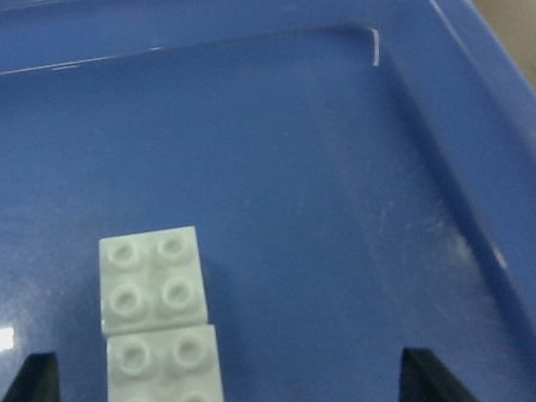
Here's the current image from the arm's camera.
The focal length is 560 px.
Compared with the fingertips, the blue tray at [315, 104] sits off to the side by 4cm right.
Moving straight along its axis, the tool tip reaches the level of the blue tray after 9cm.
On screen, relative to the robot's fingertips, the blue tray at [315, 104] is higher.
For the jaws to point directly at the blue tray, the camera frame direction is up.
